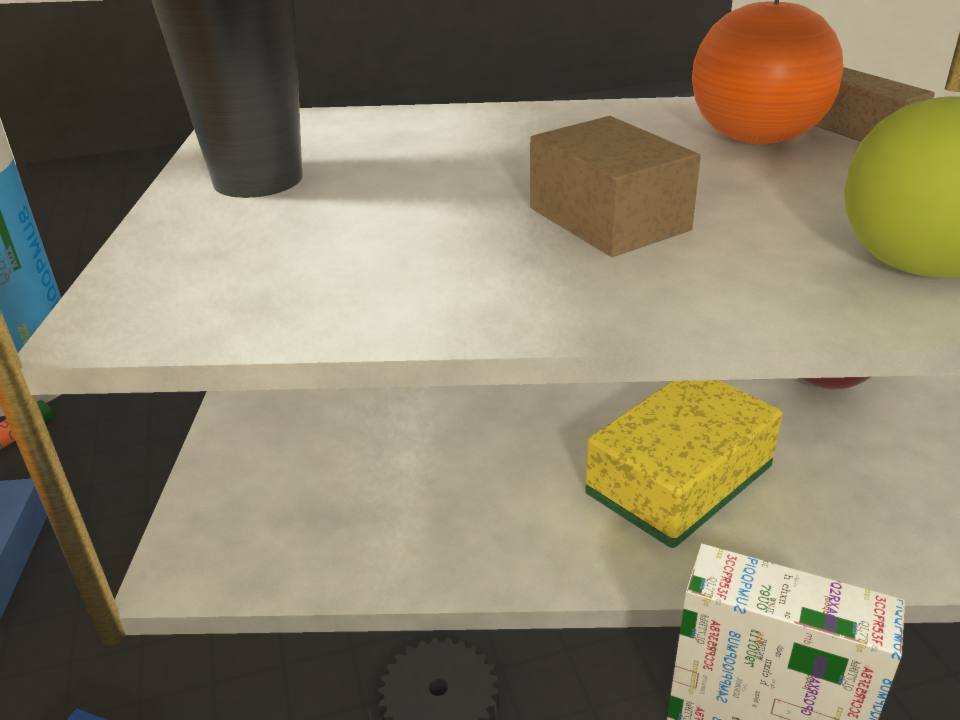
Can you tell me whether the box at x=613, y=184 or the sponge at x=681, y=456 is closer to the camera?
The box.
Please determine whether the spot at pixel x=455, y=662 is closer to the camera than the spot at pixel x=811, y=493.
Yep.
Quick one: depth of the spot at pixel x=871, y=692? [centimeters]
32.6 centimeters.
Between the spot at pixel x=441, y=387 and the spot at pixel x=341, y=492, what's closest to the camera?
The spot at pixel x=341, y=492.
So how far away from us is the spot at pixel x=685, y=519 in this picture? [centimeters]
44.7 centimeters.
